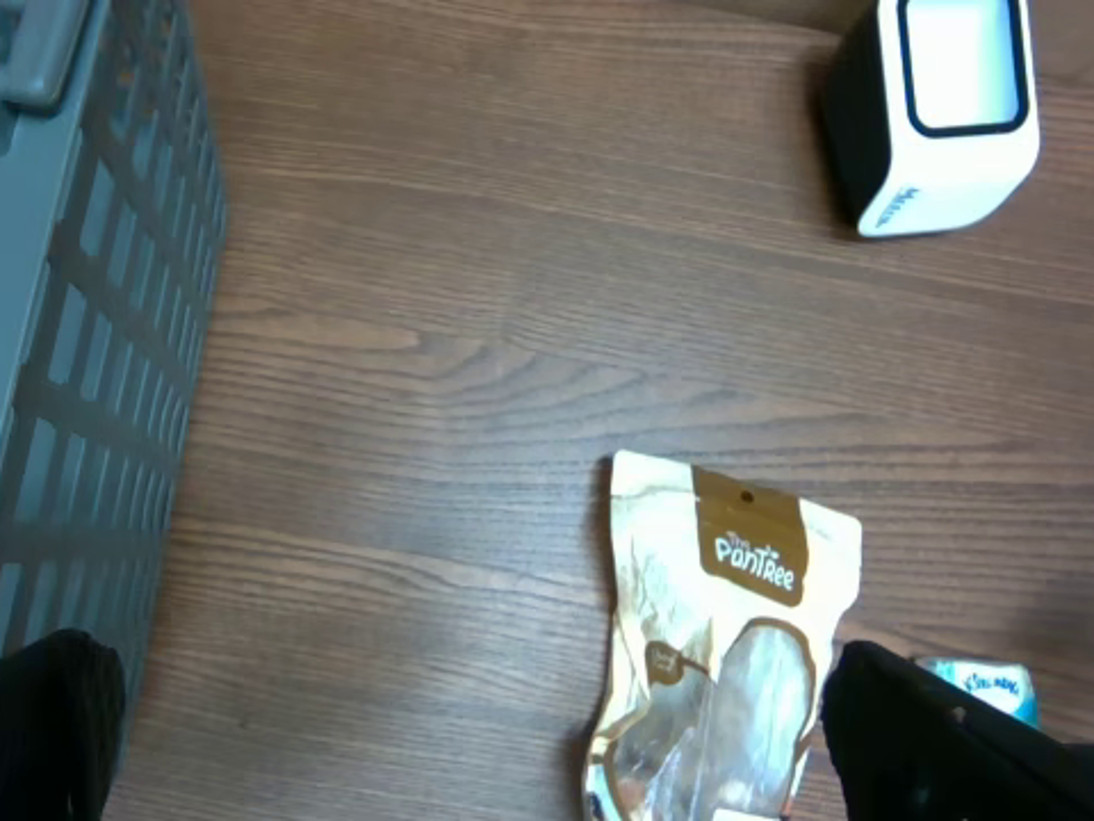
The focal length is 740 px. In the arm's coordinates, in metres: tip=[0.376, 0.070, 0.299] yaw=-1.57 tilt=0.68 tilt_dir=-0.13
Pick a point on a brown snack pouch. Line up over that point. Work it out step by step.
Brown snack pouch: at (739, 557)
Going straight down, the gripper lands at: (405, 600)
Error right in the picture ≈ 0.166 m
Error up in the picture ≈ 0.022 m
Picture right, in the arm's axes = (cos(yaw), sin(yaw)) = (cos(-1.57), sin(-1.57)) = (0.001, -1.000)
Picture up, in the arm's axes = (-sin(yaw), cos(yaw)) = (1.000, 0.001)
Move = error right × picture right + error up × picture up = 0.166 × (0.001, -1.000) + 0.022 × (1.000, 0.001) = (0.022, -0.166) m
Target = tip + move = (0.376, 0.070) + (0.022, -0.166) = (0.398, -0.096) m
Length of the move = √(0.022² + (-0.166)²) = 0.167 m
Lined up already (within 0.02 m)? 0.167 ≥ 0.02, so no
